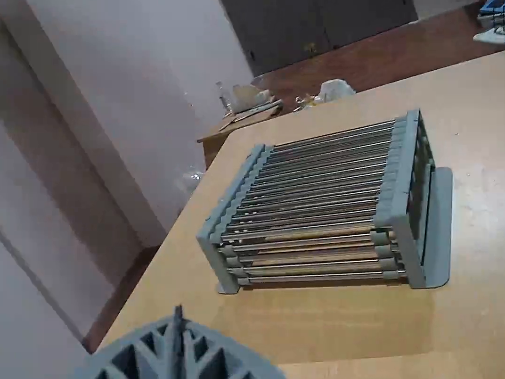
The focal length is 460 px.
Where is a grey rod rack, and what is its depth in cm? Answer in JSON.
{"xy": [322, 218], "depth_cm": 45.0}
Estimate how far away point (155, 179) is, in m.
2.383
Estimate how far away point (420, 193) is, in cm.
47.8
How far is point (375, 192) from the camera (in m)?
0.444
